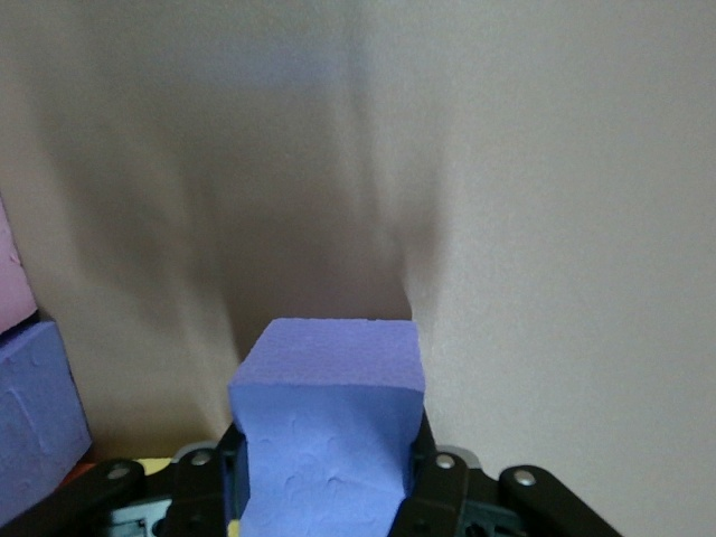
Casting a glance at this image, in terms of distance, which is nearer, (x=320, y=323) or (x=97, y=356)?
(x=320, y=323)

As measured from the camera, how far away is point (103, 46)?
142 millimetres

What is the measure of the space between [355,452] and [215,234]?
9.4 cm

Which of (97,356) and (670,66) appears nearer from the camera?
(670,66)

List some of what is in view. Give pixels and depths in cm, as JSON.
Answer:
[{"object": "purple block", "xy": [330, 430], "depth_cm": 12.4}]

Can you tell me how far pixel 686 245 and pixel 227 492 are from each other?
188 millimetres

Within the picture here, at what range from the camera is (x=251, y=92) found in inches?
5.85

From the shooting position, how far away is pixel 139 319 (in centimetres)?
17.6

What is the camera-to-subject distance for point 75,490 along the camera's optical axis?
0.100 metres

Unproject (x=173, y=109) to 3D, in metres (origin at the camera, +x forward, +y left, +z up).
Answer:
(0.150, 0.065, 0.057)

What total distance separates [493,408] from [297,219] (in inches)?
4.80

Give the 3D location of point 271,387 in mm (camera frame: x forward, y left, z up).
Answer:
(121, 25, -32)

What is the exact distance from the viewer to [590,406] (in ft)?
0.649

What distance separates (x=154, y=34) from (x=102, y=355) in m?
0.127

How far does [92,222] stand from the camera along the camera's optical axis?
162 mm

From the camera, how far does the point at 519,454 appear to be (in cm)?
20.6

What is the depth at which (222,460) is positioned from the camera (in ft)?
0.381

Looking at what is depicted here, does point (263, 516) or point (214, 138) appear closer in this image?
point (263, 516)
